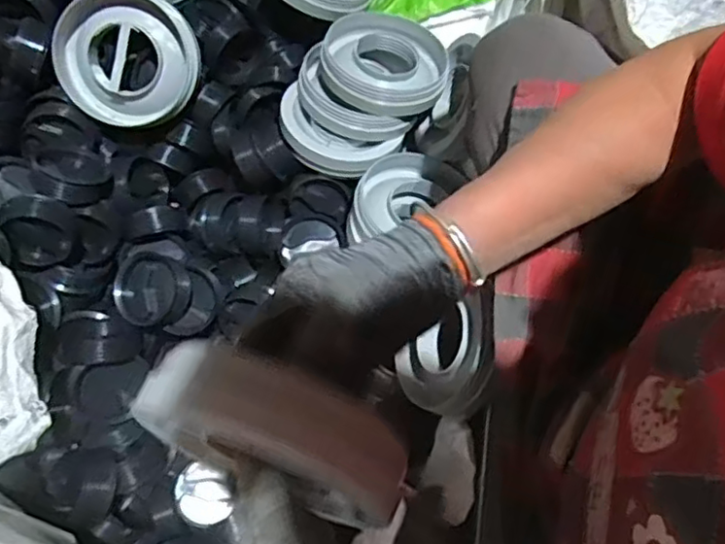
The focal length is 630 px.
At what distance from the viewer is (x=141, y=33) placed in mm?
632

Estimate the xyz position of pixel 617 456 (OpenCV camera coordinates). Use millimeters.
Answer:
(116, 83, 280)

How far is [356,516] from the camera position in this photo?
0.987 ft

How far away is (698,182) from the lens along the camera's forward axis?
0.39m

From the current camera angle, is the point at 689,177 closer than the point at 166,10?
Yes

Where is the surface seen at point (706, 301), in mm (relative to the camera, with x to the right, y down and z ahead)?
(149, 13, 261)

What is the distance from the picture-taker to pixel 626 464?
272 mm

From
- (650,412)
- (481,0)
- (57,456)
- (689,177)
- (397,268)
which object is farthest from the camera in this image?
(481,0)

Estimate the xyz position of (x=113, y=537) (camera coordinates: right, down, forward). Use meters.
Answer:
(-0.226, 0.241, 0.605)

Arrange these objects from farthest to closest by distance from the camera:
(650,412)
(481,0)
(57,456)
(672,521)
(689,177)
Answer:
(481,0) > (57,456) > (689,177) > (650,412) > (672,521)

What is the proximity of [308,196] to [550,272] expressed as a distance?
12.08 inches

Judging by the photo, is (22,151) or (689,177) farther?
(22,151)

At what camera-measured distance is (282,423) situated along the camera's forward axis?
262mm

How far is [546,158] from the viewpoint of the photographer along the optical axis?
0.34m

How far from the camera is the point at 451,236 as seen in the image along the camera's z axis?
334mm

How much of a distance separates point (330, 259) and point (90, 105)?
0.45 metres

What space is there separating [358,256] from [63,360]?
1.352 feet

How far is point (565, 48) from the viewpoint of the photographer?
474mm

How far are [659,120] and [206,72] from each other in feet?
1.73

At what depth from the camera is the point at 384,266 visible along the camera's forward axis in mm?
315

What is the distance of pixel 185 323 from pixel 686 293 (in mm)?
494

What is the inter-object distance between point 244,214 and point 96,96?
0.19m
